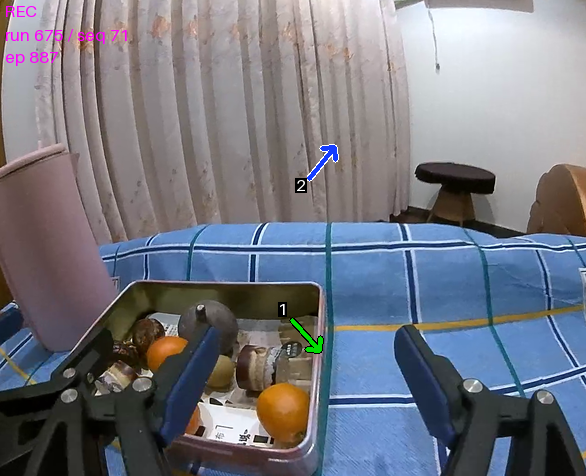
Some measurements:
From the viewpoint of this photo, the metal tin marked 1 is 0.162 metres away.
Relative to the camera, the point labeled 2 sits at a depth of 1.486 metres.
